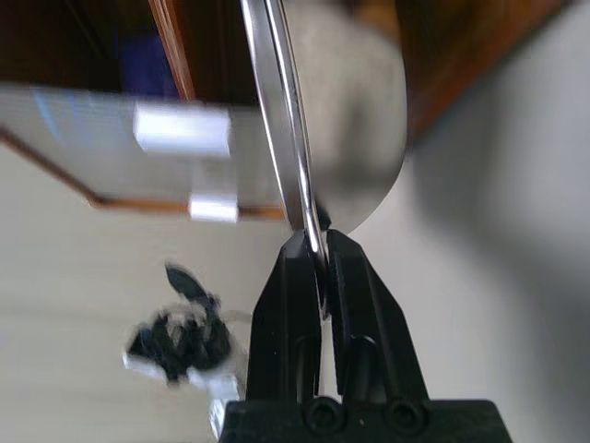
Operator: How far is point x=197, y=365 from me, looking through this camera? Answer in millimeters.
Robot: 382 millimeters
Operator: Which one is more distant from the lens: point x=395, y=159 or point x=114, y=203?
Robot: point x=114, y=203
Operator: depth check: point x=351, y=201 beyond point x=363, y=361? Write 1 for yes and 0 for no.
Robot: 1
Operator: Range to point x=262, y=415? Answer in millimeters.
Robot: 59 millimeters
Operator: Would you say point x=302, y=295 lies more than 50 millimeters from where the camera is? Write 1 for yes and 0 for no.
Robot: 1
